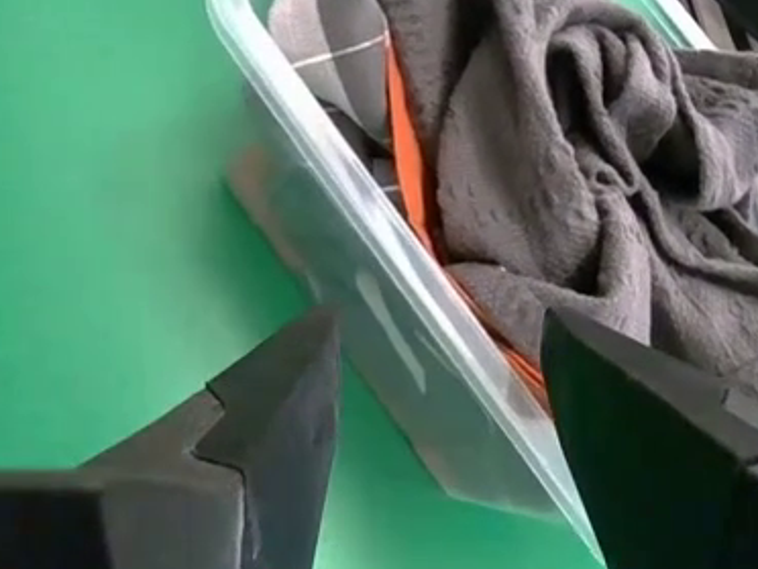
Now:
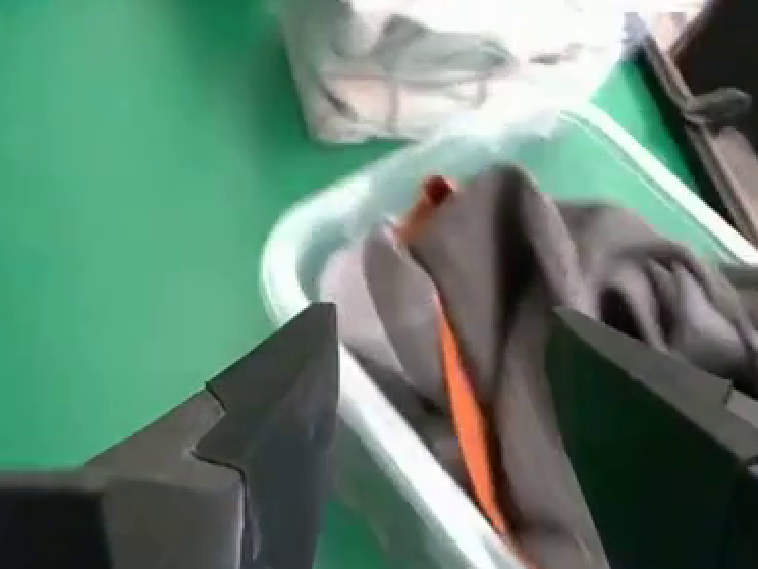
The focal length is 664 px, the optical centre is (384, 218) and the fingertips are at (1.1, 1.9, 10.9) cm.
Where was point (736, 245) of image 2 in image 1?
[692, 35]
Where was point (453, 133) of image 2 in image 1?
out of view
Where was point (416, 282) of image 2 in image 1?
[369, 17]
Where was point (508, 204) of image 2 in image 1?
out of view
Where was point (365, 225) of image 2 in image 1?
out of view
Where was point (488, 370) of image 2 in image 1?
[432, 110]
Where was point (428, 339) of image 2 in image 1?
[376, 74]
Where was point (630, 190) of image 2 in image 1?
out of view
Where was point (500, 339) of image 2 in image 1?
[448, 82]
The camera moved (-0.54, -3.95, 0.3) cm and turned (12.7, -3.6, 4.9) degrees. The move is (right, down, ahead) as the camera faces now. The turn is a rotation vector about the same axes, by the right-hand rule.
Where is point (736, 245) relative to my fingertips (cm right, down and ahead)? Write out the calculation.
Same point in image 1: (692, 35)
Lens distortion: small
Corrected for the turn = (692, 35) rotated by (-12.7, 3.6, -4.9) degrees = (720, 156)
Shift in y = 156 - 245 = -89 px
Pixels from centre = 156 - 218 = -62 px
Depth = (focal length × move down - pixels from centre × move ahead) / shift = (664 × (-3.95) - (-62) × 0.3) / (-89) = (-2622.8 - (-18.6)) / (-89) = -2604.2 / (-89) = 29.3 cm
Right of the camera = (x - centre x) × depth / focal length = (736 - 384) × 29.3 / 664 = 15.5 cm
Down from the camera = (y - centre y) × depth / focal length = (245 - 218) × 29.3 / 664 = 1.2 cm
Offset = (right, down, depth) - fingertips = (15.5, 1.2, 29.3) - (1.1, 1.9, 10.9) = (14.4, -0.7, 18.4) cm
If I closed now, would that point be between the fingertips? no
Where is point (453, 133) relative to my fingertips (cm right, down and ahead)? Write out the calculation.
Same point in image 1: out of view, so can't triangulate
Depth ≈ 29.1 cm
Right of the camera = (x - centre x) × depth / focal length = (453 - 384) × 29.1 / 664 = 3.0 cm
Down from the camera = (y - centre y) × depth / focal length = (133 - 218) × 29.1 / 664 = -3.7 cm
Offset = (right, down, depth) - fingertips = (3.0, -3.7, 29.1) - (1.1, 1.9, 10.9) = (1.9, -5.6, 18.2) cm
If I closed now, would that point be between the fingertips? no
